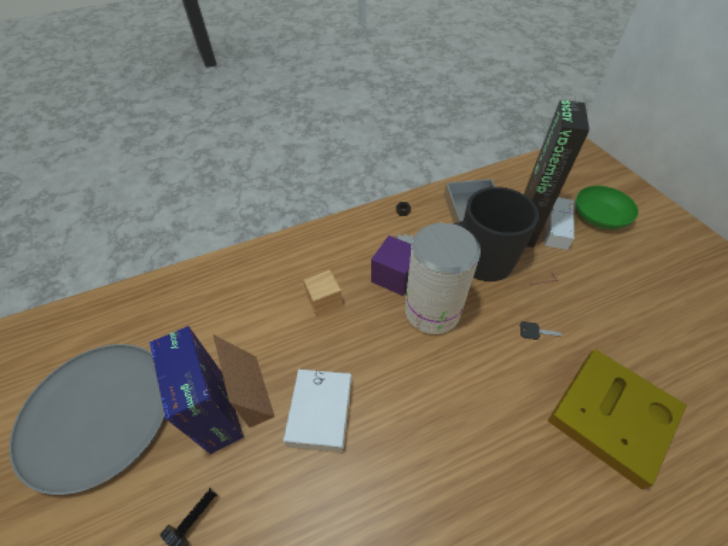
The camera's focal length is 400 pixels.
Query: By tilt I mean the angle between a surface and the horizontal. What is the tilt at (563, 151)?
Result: around 90 degrees
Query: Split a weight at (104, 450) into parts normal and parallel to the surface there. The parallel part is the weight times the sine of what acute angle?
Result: around 0 degrees
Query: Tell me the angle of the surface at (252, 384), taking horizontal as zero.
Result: around 70 degrees
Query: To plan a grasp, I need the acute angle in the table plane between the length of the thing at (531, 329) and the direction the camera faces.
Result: around 78 degrees
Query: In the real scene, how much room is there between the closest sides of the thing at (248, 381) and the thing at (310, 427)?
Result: around 0.018 meters
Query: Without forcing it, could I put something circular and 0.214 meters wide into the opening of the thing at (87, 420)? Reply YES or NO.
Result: NO
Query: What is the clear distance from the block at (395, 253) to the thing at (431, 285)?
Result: around 0.008 meters
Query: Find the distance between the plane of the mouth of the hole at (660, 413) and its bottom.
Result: around 0.006 meters
